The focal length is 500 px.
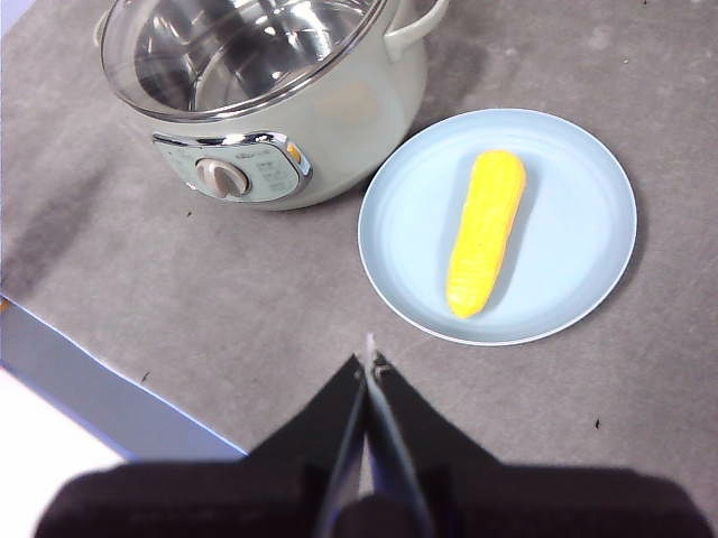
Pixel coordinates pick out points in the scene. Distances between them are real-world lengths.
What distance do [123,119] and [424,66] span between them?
1.166 feet

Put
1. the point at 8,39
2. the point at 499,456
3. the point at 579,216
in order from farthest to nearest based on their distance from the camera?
the point at 8,39 → the point at 579,216 → the point at 499,456

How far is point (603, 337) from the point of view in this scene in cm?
34.3

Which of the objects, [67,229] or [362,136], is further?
[67,229]

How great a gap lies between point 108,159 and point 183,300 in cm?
21.6

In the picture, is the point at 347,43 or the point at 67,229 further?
the point at 67,229

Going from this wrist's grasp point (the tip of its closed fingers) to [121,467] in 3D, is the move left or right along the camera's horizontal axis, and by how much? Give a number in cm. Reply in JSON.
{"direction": "left", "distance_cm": 2.7}

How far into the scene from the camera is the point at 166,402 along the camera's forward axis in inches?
16.18

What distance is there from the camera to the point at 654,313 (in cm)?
34.1

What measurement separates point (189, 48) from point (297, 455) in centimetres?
46.2

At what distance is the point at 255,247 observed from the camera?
0.452 m

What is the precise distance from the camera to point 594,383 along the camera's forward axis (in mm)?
333

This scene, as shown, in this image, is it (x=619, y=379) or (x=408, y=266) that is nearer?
(x=619, y=379)

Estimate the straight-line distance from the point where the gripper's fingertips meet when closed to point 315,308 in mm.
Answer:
280

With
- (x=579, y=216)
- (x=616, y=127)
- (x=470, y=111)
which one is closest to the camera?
(x=579, y=216)

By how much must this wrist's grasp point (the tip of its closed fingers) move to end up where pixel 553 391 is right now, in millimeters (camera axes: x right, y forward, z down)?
(123, 203, 57)

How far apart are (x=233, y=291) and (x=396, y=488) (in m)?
0.370

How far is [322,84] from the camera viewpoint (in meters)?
0.337

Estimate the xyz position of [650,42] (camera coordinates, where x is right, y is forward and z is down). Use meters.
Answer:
(0.241, 0.433, -0.193)

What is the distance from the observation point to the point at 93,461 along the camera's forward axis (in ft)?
1.356

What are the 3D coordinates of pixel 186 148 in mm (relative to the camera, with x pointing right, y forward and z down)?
(-131, 366, -86)

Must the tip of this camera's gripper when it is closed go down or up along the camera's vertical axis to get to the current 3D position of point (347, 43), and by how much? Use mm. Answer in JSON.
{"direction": "up", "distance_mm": 174}

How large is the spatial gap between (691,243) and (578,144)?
10.7 cm

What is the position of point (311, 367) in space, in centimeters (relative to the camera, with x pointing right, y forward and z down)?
(-4.4, 38.9, 7.7)

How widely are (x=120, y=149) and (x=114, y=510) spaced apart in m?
0.578

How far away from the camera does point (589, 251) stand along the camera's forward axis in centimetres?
36.7

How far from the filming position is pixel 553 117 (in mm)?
395
